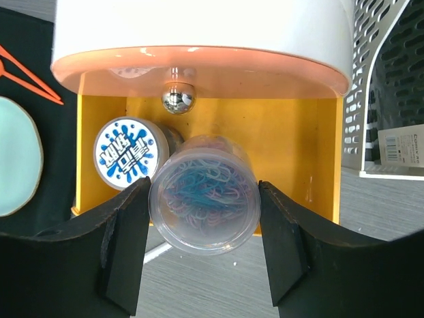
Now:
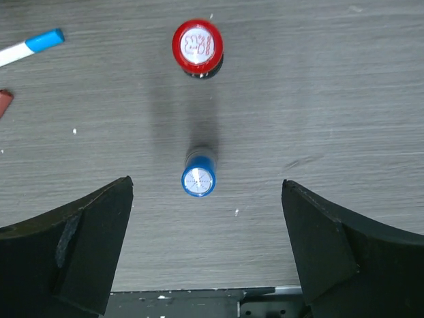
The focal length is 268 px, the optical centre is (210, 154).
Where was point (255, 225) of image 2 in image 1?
out of view
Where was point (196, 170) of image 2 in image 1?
out of view
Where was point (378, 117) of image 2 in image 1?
out of view
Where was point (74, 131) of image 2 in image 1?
[235, 264]
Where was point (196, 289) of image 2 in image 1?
out of view
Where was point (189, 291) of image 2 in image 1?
out of view
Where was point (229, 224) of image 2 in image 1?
out of view
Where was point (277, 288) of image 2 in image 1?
out of view
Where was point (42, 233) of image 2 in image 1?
on the gripper
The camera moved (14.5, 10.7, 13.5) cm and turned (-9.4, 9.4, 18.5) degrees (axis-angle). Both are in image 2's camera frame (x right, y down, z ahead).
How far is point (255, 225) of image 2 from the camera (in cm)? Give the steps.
Match in image 1: out of view, so can't triangulate
Depth by eye ≈ 28.9 cm
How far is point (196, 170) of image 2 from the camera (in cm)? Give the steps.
Match in image 1: out of view, so can't triangulate
Depth by eye ≈ 21.0 cm
